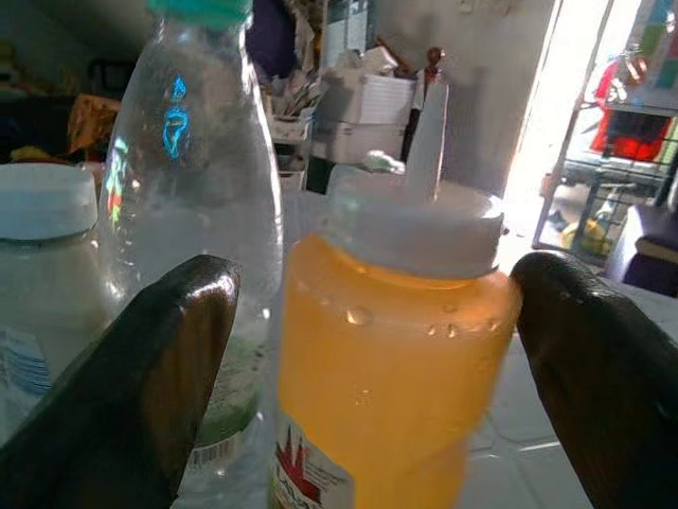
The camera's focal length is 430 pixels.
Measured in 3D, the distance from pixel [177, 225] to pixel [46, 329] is 7 centimetres.
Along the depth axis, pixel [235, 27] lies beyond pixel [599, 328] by 6 centimetres.
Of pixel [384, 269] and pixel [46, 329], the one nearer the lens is pixel [384, 269].
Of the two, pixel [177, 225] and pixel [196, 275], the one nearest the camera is pixel [196, 275].
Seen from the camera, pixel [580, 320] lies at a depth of 7 centimetres.
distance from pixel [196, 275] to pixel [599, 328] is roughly 8 centimetres
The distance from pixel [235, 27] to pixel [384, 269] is 10 centimetres.
